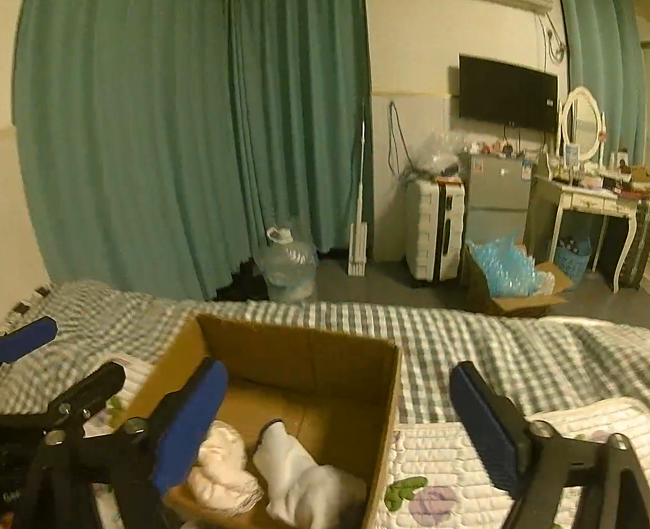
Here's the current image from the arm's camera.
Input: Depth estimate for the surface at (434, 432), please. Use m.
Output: 0.287m
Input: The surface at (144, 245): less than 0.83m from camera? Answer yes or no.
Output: No
